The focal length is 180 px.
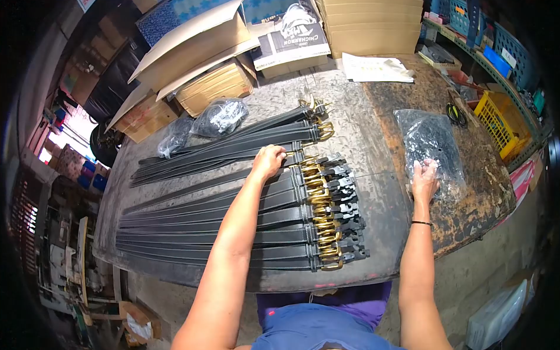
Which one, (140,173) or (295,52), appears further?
(140,173)

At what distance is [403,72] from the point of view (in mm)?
591

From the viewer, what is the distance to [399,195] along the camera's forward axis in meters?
0.420

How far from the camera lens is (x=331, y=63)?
77.8 centimetres

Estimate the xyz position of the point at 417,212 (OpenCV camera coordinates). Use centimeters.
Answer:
(34.1, 9.0, 34.8)

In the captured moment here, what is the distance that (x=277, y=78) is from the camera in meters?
0.834

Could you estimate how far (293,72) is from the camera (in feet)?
2.668

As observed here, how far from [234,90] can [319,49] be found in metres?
0.413

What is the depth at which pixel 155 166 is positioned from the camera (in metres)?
0.775

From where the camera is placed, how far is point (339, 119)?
59.8 centimetres

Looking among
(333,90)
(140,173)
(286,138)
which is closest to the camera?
(286,138)

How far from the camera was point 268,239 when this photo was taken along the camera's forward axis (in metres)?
0.442

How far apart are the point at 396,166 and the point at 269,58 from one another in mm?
639

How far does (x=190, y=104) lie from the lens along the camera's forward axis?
2.446ft

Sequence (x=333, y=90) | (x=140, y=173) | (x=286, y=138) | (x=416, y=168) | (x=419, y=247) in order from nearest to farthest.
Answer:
1. (x=419, y=247)
2. (x=416, y=168)
3. (x=286, y=138)
4. (x=333, y=90)
5. (x=140, y=173)

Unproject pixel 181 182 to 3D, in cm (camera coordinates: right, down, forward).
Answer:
(-41.6, 3.2, 68.5)

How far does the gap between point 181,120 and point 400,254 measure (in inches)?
41.90

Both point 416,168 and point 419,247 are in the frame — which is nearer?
point 419,247

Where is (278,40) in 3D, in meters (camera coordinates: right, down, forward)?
(-0.009, -0.572, 0.612)

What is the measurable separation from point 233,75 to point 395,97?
68.1 centimetres

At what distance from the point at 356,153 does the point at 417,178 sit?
0.209m

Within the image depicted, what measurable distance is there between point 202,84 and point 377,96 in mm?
738

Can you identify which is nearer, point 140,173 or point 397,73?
point 397,73
